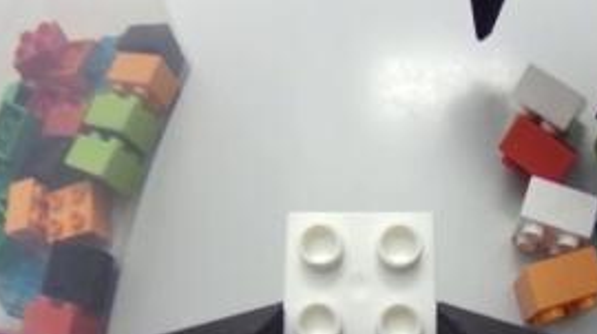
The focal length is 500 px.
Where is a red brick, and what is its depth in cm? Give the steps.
Pixel: (536, 149)
Opposite edges: (507, 132), (568, 169)
Size in pixels = sqrt((568 - 507)^2 + (169 - 132)^2) = 71 px
Real size: about 3.1 cm
Depth = focal length * real size / size in pixels = 500 * 3.1 / 71 = 21.8 cm
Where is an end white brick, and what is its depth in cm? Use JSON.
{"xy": [549, 91], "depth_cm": 21.9}
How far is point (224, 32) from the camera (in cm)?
30.8
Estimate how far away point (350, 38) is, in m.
0.289
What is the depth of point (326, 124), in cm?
26.7
